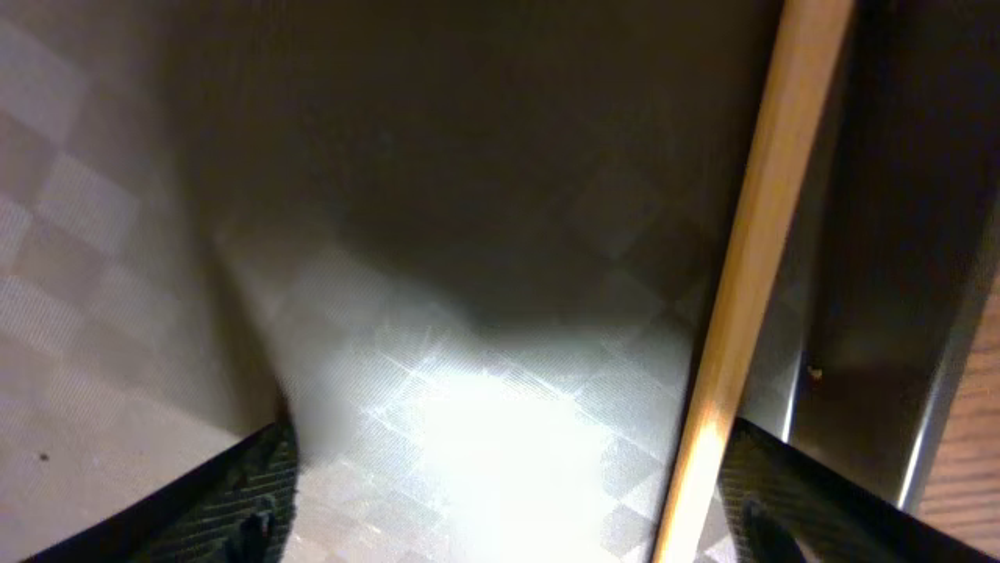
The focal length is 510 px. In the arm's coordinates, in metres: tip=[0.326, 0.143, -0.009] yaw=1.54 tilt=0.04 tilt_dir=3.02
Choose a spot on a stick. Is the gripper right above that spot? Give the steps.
Stick: pixel (824, 25)
Spot straight below the gripper: (494, 452)
Offset right in the picture ≈ 0.043 m
Offset up in the picture ≈ 0.073 m
Picture right, in the arm's axes = (cos(yaw), sin(yaw)) = (cos(1.54), sin(1.54)) = (0.031, 1.000)
Picture up, in the arm's axes = (-sin(yaw), cos(yaw)) = (-1.000, 0.031)
Move = offset right × picture right + offset up × picture up = 0.043 × (0.031, 1.000) + 0.073 × (-1.000, 0.031) = (-0.072, 0.045) m
Target = tip + move = (0.326, 0.143) + (-0.072, 0.045) = (0.254, 0.188) m
Length of the move = √((-0.072)² + 0.045²) = 0.085 m
Lined up (within 0.02 m)? 0.085 ≥ 0.02, so no
